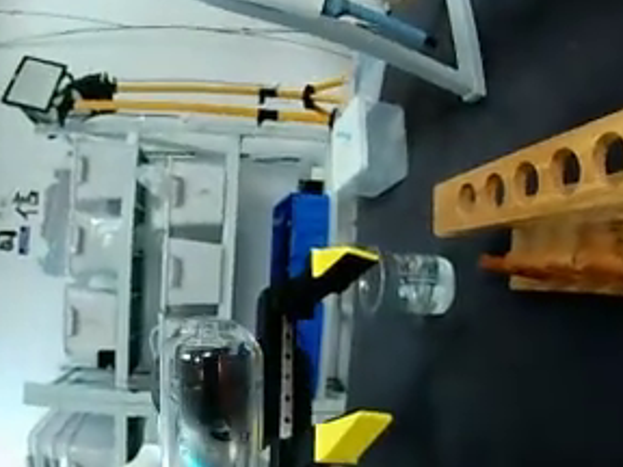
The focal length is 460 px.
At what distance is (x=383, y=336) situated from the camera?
1.997 ft

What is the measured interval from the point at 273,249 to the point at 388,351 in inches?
70.82

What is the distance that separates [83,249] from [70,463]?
954mm

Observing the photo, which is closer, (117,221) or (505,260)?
(505,260)

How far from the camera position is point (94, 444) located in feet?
5.485

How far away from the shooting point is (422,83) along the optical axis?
52.6 centimetres

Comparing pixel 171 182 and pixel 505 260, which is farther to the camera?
pixel 171 182

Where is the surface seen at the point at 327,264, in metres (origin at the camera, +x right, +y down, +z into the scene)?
(0.010, 0.018, 0.271)

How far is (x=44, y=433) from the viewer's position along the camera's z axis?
1.634m

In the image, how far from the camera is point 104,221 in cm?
177.8

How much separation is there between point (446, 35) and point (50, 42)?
265.9cm

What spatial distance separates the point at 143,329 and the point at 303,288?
2025mm

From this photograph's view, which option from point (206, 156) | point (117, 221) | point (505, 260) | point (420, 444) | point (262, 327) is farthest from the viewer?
point (206, 156)

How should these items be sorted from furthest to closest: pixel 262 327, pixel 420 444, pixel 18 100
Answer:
pixel 18 100, pixel 420 444, pixel 262 327

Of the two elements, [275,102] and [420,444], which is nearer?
[420,444]

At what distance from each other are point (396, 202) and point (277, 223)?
172.3cm

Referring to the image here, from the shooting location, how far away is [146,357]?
210.5 cm

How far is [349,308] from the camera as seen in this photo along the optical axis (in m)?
2.192

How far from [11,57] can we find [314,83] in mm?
1834

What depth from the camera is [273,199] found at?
2436 millimetres

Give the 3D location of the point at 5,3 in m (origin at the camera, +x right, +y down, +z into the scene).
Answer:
(-1.861, -1.670, 2.259)

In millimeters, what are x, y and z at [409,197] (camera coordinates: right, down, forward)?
(123, -47, 562)

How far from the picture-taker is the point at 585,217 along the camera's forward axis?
0.250 metres
